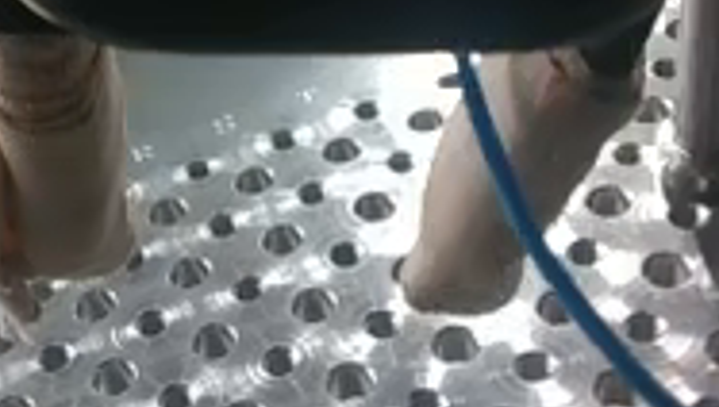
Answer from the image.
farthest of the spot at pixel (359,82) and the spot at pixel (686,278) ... The spot at pixel (359,82)
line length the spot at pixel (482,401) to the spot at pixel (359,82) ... 94 millimetres
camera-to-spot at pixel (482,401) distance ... 202 millimetres
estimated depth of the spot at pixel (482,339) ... 211 millimetres
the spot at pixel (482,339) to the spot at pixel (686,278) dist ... 38 millimetres
